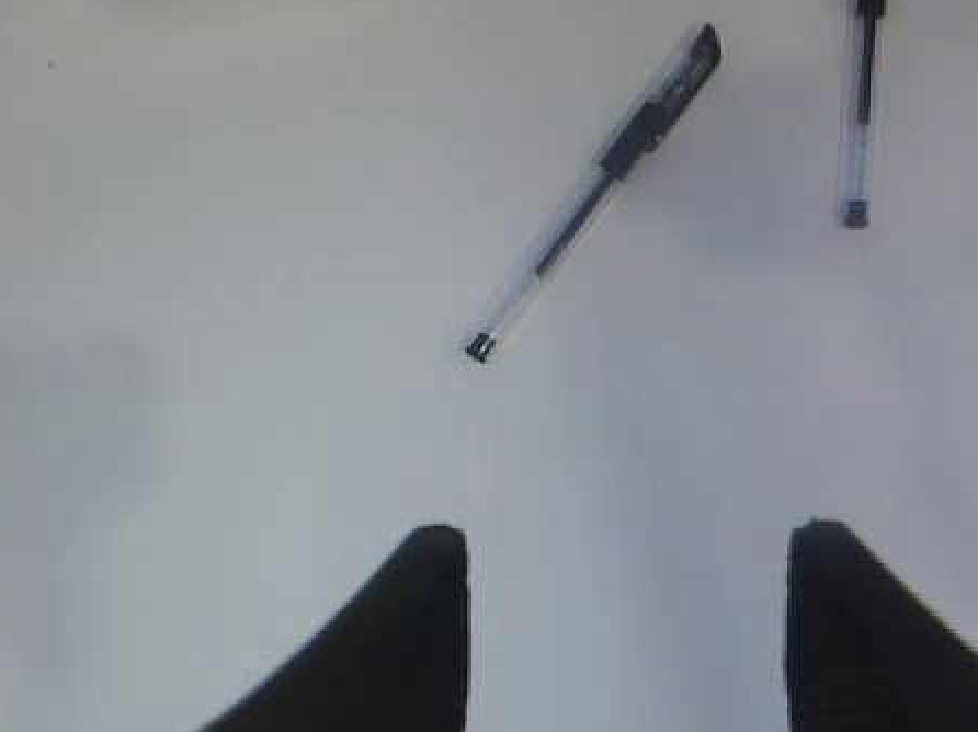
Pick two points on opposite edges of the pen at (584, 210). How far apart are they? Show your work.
Actual size ≈ 15.0 cm
Opposite edges: (475, 360), (715, 33)
Size in pixels = √((715 - 475)² + (360 - 33)²) = 406 px
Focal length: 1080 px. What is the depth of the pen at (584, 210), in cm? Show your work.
Depth = focal length · actual size / size in pixels = 1080 · 15.0 / 406 = 39.9 cm
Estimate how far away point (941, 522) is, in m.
0.381
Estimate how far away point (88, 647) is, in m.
0.345
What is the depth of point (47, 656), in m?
0.343
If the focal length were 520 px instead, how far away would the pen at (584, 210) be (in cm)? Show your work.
Depth = focal length · actual size / size in pixels = 520 · 15.0 / 406 = 19.2 cm
